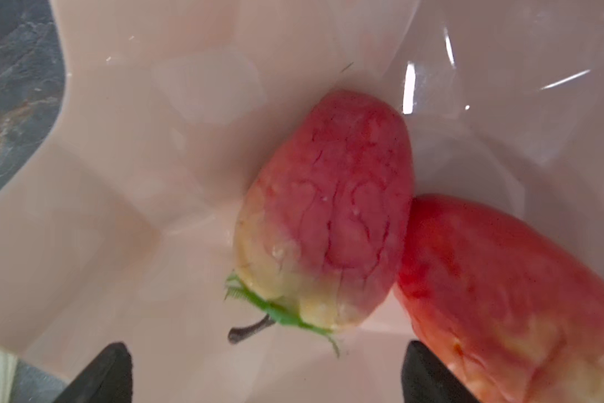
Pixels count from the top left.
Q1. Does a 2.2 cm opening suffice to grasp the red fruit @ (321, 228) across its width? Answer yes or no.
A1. No

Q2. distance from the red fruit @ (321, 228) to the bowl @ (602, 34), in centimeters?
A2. 9 cm

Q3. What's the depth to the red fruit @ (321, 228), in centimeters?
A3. 11 cm

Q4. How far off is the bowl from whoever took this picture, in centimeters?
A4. 11 cm

